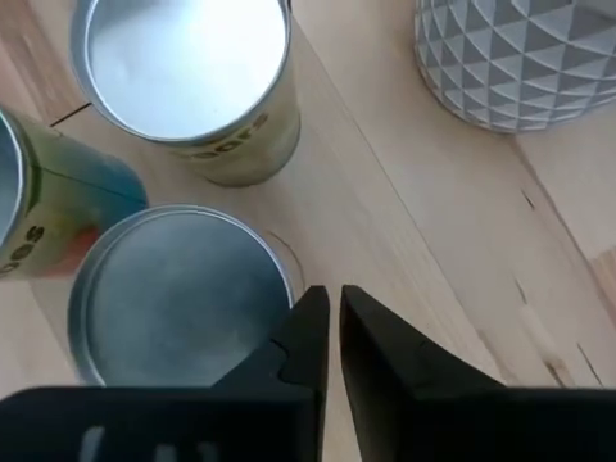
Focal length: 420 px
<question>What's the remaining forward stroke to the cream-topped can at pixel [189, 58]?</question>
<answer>4.5cm.</answer>
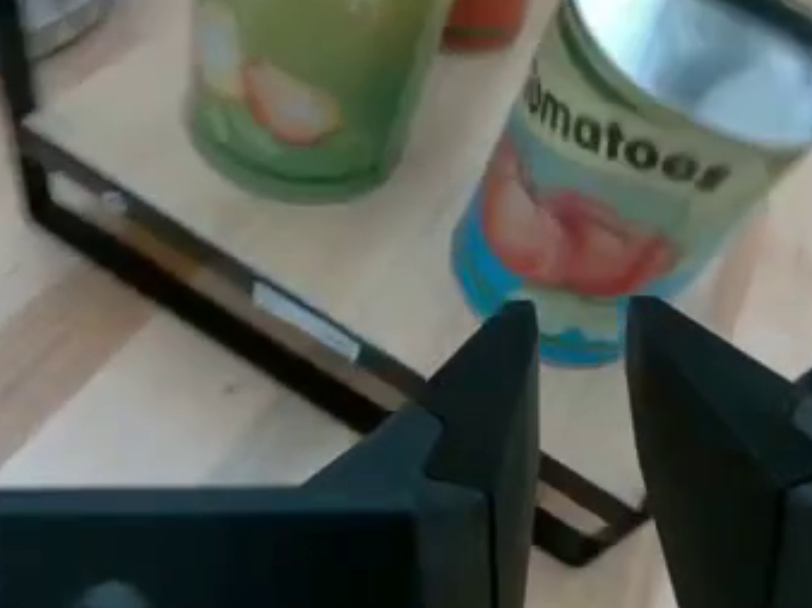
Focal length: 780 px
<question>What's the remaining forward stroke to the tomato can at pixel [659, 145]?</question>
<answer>5.7cm.</answer>
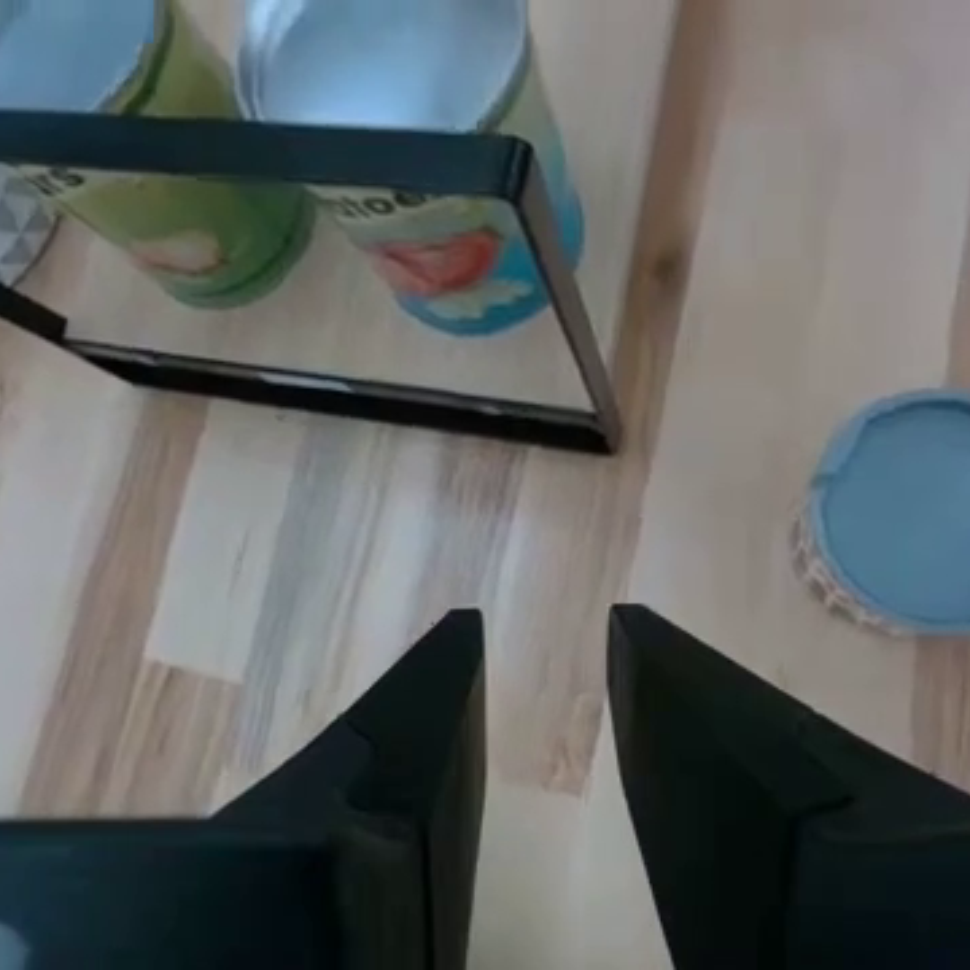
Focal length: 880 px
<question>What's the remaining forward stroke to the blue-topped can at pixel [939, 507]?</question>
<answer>12.0cm.</answer>
